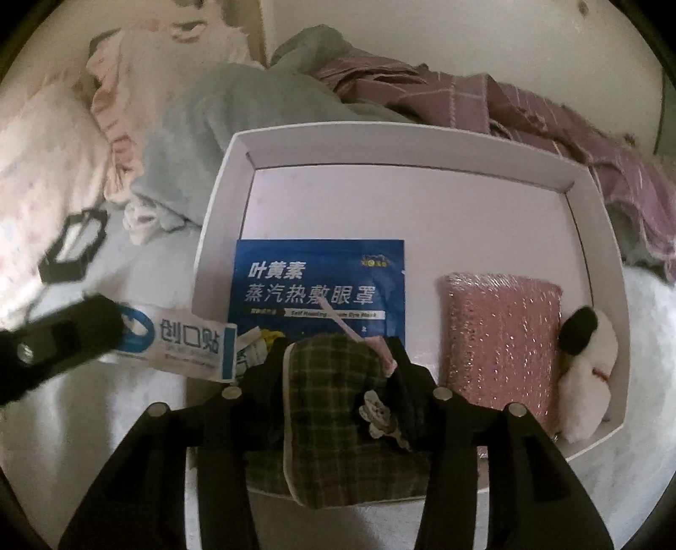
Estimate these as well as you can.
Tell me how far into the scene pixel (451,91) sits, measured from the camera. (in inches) 5.9 inches
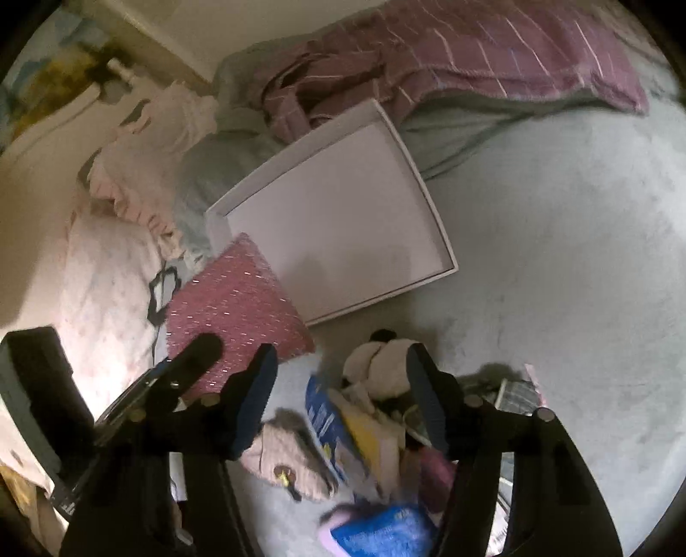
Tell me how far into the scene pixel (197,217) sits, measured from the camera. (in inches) 15.5 inches
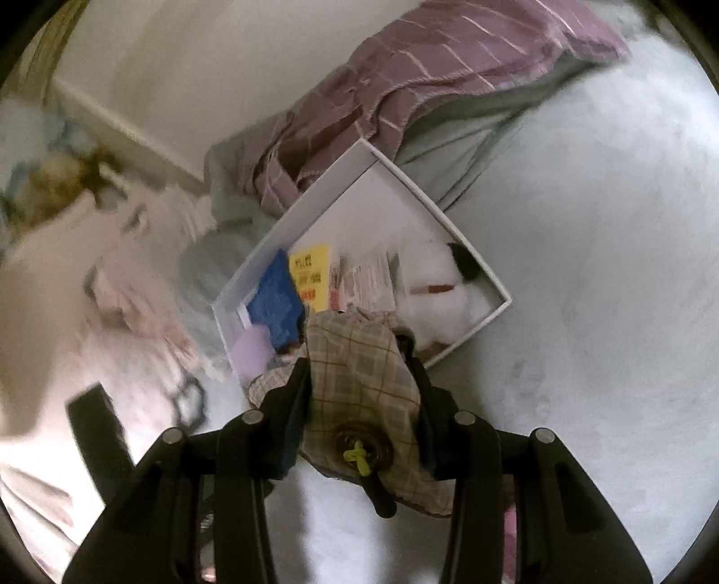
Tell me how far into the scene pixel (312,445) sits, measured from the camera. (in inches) 3.7 inches
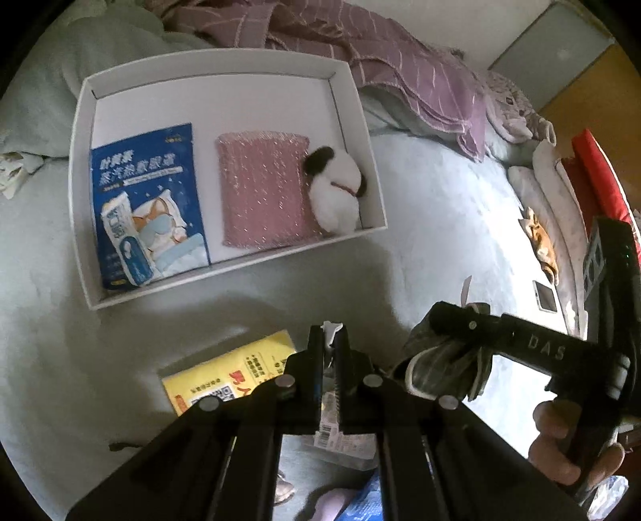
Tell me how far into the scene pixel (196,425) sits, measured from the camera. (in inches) 2.0 inches
